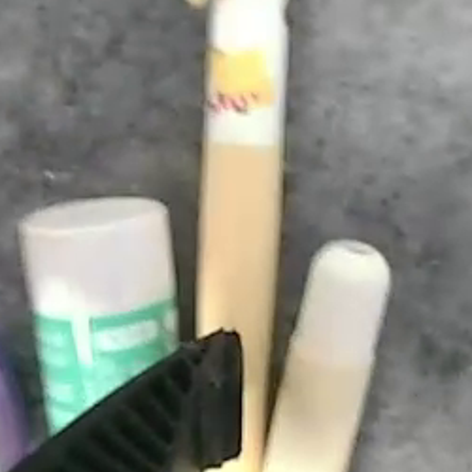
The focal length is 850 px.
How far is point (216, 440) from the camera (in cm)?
11.6
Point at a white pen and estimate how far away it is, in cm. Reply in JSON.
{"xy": [329, 337], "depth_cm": 12.7}
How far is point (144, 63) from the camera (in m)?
0.129
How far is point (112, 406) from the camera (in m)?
0.106
